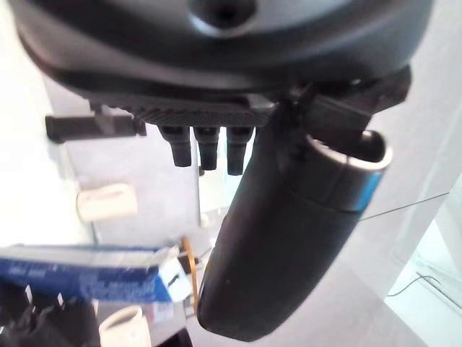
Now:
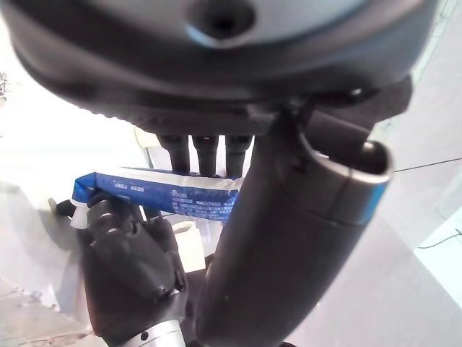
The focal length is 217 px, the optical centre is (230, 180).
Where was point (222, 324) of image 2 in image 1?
on the gripper
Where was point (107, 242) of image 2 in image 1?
on the gripper
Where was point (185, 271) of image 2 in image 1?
out of view
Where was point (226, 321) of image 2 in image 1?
on the gripper
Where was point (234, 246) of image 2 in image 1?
on the gripper
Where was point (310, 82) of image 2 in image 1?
on the gripper
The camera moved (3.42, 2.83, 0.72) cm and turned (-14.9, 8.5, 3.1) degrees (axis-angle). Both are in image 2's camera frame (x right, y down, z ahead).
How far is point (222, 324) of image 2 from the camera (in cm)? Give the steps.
In image 1: it moves with the camera, so can't triangulate
Depth ≈ 8.2 cm
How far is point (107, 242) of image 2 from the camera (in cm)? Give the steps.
In image 1: it moves with the camera, so can't triangulate
Depth ≈ 5.9 cm
